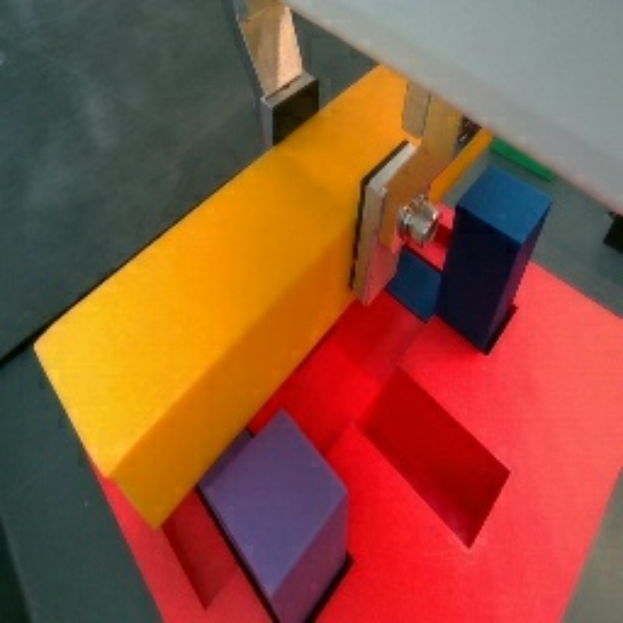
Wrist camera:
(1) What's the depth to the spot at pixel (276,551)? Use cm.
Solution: I'd say 10 cm.
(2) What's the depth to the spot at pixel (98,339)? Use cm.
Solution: I'd say 10 cm.
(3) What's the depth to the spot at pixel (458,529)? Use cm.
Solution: I'd say 20 cm.
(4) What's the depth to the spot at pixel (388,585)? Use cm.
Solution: I'd say 14 cm.
